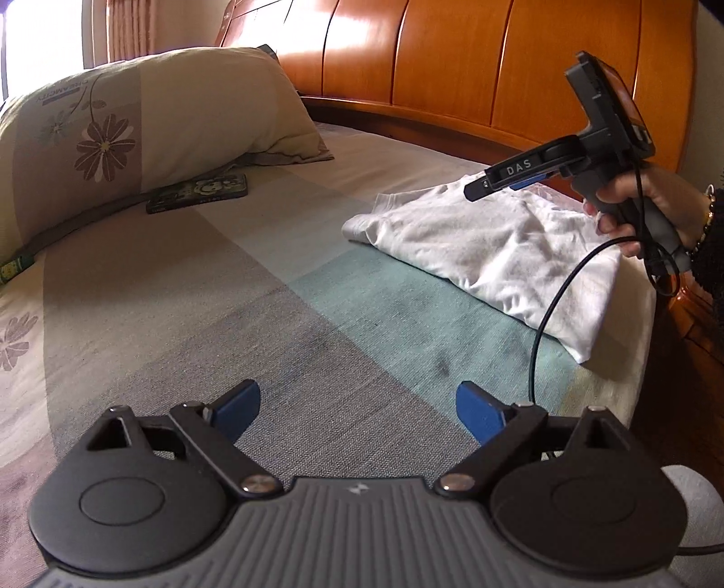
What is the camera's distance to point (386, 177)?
49.7cm

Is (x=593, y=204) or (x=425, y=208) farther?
(x=425, y=208)

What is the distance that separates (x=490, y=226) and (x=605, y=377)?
195 millimetres

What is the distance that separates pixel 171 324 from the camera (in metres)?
0.254

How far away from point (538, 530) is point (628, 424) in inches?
9.65

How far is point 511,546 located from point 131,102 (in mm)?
626

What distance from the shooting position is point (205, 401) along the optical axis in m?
0.204

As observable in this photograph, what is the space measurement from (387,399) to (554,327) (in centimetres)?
14.3

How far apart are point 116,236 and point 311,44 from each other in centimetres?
81.4

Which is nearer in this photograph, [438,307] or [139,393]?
[139,393]

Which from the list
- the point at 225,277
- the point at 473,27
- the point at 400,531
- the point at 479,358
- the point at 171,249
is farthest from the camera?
the point at 473,27

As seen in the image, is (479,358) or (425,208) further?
(425,208)

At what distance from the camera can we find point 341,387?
0.726ft

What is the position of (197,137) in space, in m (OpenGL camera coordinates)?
(-0.260, 0.271, -0.449)

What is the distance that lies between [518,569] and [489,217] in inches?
14.27

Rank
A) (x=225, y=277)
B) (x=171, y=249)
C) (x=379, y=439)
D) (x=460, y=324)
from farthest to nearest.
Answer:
1. (x=171, y=249)
2. (x=225, y=277)
3. (x=460, y=324)
4. (x=379, y=439)

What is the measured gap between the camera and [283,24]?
826mm

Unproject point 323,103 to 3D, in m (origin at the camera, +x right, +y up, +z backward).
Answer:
(-0.097, 0.567, -0.818)

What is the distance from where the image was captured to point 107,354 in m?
0.225

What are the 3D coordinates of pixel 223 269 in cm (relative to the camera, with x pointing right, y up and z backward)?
(-13.3, 3.7, -31.4)

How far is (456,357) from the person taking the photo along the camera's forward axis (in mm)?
240

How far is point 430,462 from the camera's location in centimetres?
18.1

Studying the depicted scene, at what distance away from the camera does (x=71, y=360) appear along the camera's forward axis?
0.707 feet
